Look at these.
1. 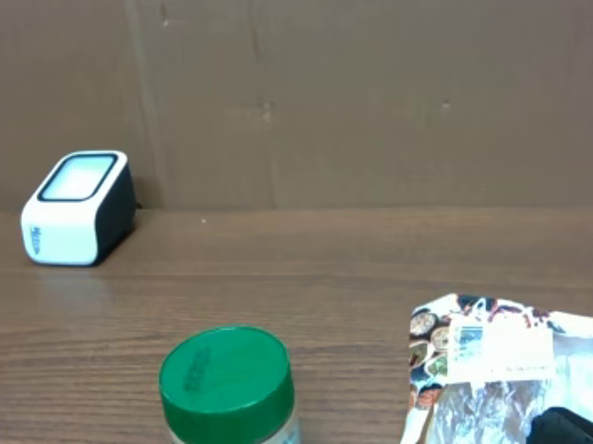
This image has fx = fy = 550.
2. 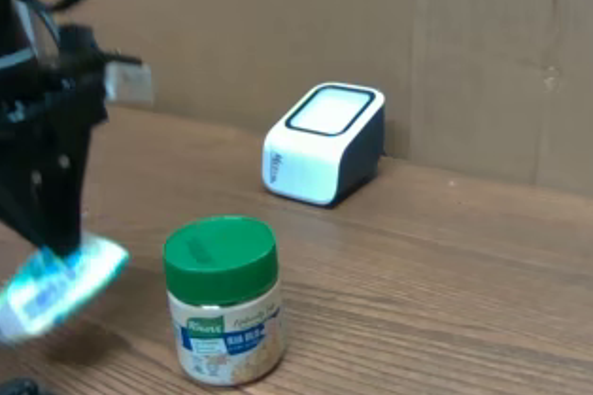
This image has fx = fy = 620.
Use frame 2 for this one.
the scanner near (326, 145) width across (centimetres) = 12
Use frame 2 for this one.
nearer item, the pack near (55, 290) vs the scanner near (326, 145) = pack
